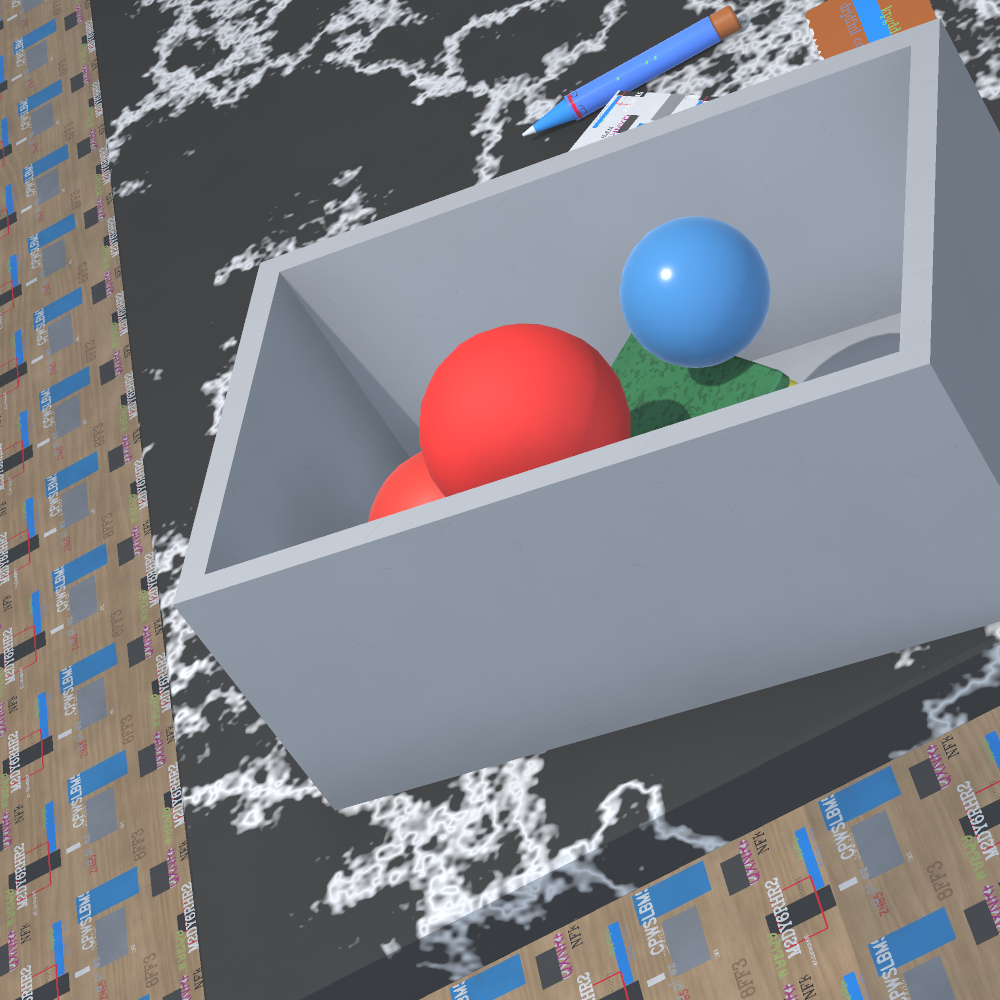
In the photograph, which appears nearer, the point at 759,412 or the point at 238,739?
the point at 759,412

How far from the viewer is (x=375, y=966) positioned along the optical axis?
1263 mm

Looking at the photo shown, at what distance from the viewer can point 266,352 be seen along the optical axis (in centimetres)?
136.6

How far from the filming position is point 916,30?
1.294 metres

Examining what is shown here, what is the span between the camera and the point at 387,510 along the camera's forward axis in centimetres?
132.4

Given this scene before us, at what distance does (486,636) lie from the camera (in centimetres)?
125.8

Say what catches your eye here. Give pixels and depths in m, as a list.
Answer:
- ball (695, 292): 1.268 m

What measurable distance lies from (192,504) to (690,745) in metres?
0.357

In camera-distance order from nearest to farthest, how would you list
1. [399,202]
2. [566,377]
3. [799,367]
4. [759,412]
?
[759,412], [566,377], [799,367], [399,202]

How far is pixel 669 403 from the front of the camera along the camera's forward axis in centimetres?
132.0

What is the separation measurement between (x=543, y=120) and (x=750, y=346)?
0.825 feet

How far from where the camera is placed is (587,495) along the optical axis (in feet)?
3.952

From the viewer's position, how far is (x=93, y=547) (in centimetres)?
335.6

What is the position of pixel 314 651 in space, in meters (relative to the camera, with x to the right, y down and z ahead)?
(-0.068, 0.056, 1.273)

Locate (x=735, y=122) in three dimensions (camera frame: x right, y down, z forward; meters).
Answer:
(0.090, -0.145, 1.322)

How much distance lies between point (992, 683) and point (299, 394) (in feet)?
1.039

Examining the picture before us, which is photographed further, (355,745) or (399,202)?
(399,202)

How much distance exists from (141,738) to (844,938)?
0.834m
